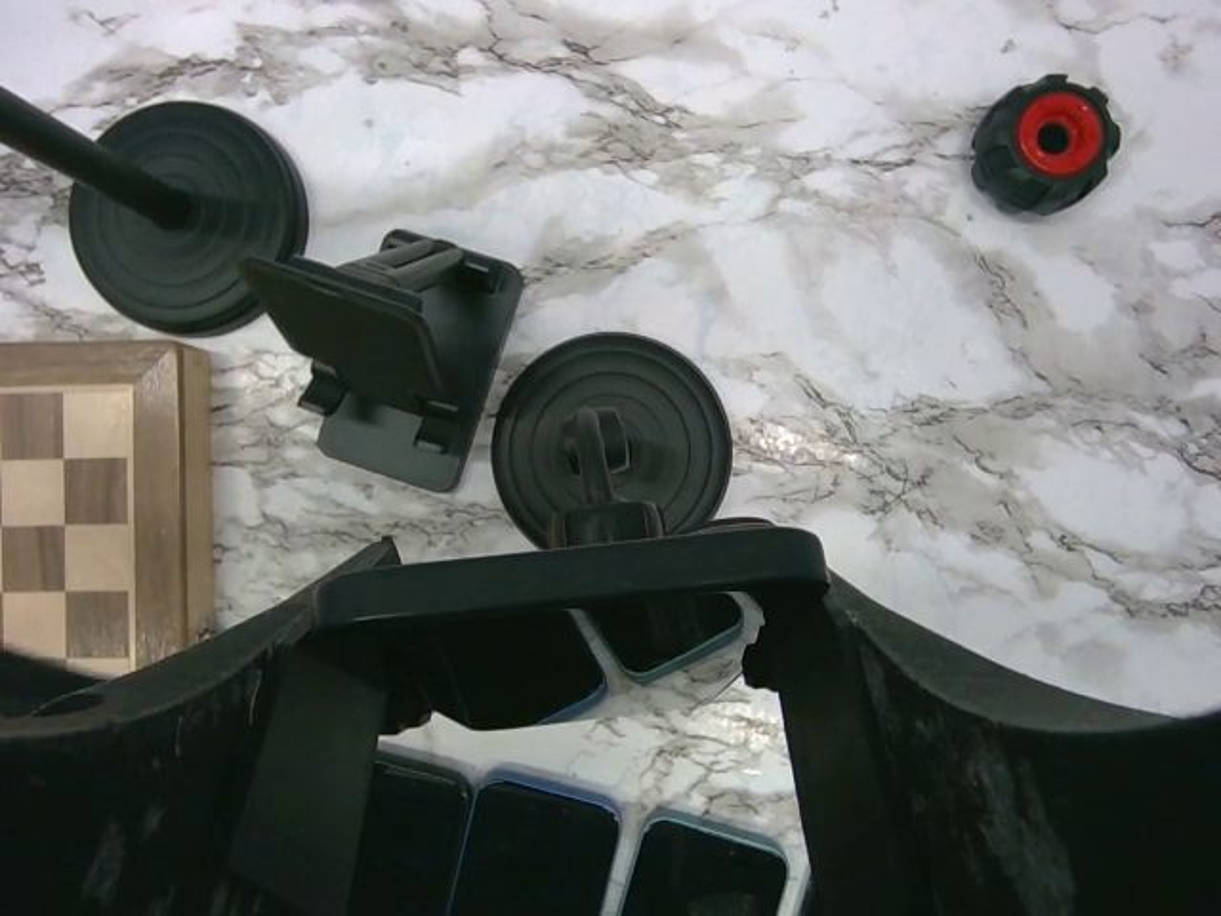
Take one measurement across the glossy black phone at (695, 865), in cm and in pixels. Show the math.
True span: about 7.0 cm
Edge pixels: (634, 865), (785, 865)
Span in pixels = 785 - 634 = 151 px
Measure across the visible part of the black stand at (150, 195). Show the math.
True span: about 10.6 cm
Edge pixels: (141, 324), (157, 105)
Span in pixels = sqrt((157 - 141)^2 + (324 - 105)^2) = 220 px
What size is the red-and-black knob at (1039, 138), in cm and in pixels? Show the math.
True span: about 5.7 cm
Edge pixels: (1000, 100), (1091, 190)
Span in pixels = sqrt((1091 - 1000)^2 + (190 - 100)^2) = 128 px
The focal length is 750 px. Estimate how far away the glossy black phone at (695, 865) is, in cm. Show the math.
Depth = focal length * true span / span in pixels = 750 * 7.0 / 151 = 34.8 cm
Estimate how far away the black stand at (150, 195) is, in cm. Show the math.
Depth = focal length * true span / span in pixels = 750 * 10.6 / 220 = 36.1 cm
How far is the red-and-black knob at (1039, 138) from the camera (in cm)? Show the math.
Depth = focal length * true span / span in pixels = 750 * 5.7 / 128 = 33.4 cm
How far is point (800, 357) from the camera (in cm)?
35.8
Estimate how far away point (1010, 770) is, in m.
0.056
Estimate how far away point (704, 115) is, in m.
0.361
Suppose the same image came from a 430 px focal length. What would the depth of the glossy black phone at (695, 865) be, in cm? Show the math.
Depth = focal length * true span / span in pixels = 430 * 7.0 / 151 = 19.9 cm
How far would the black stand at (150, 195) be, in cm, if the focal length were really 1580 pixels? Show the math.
Depth = focal length * true span / span in pixels = 1580 * 10.6 / 220 = 76.1 cm
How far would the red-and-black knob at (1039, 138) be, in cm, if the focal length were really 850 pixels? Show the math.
Depth = focal length * true span / span in pixels = 850 * 5.7 / 128 = 37.9 cm
